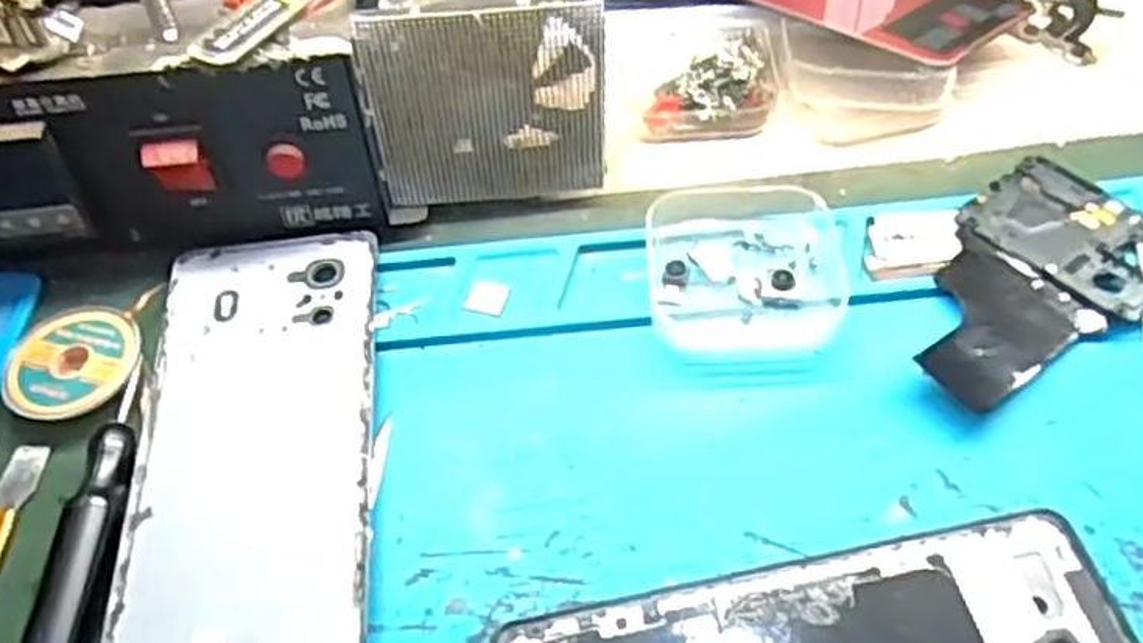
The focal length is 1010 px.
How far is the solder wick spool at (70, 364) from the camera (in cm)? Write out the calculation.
Opposite edges: (0, 396), (140, 334)
Real span ≈ 5.2 cm
Apparent span = √((140 - 0)² + (396 - 334)²) = 153 px
Distance from the camera = focal length × real span / apparent span = 1010 × 5.2 / 153 = 34.3 cm
